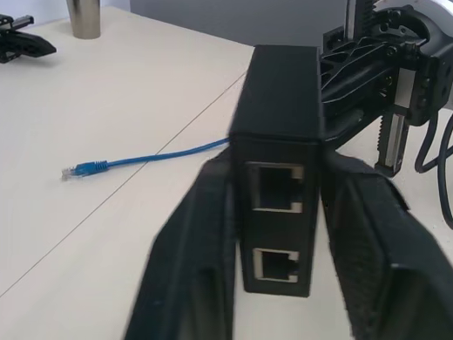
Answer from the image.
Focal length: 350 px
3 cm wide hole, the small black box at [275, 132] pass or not Yes.
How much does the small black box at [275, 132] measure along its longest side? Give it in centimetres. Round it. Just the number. 8
